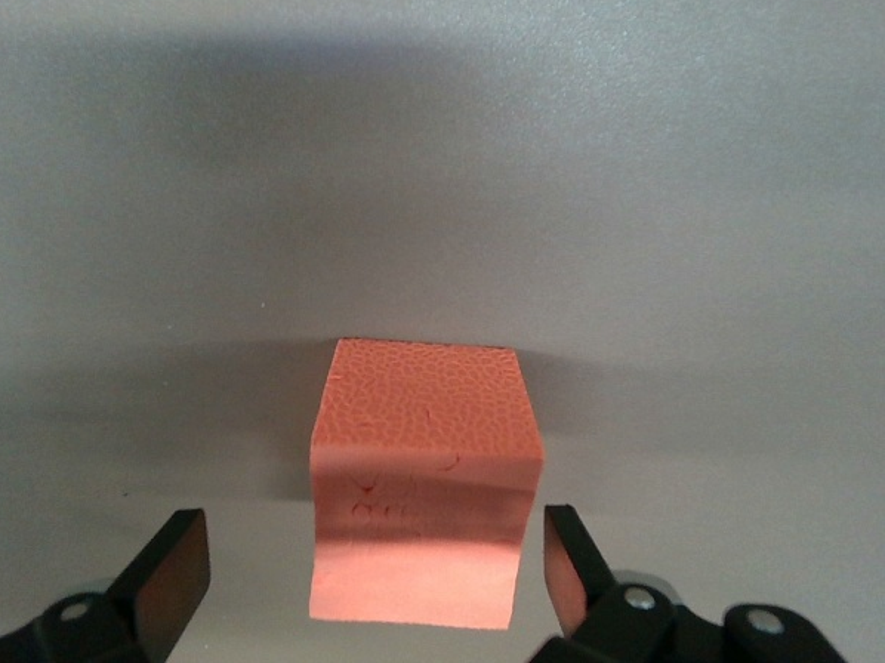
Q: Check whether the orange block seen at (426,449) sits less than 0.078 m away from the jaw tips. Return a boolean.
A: true
